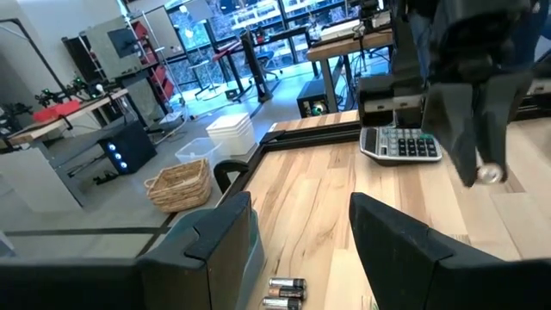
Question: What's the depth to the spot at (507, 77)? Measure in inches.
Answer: 8.3 inches

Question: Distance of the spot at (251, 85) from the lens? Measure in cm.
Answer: 484.1 centimeters

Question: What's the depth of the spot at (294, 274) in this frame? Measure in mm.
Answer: 392 millimeters

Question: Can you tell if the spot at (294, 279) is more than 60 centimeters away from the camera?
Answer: no

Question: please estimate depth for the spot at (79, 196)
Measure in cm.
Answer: 310.0 centimeters

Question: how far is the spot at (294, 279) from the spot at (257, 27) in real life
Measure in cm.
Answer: 462.7 centimeters

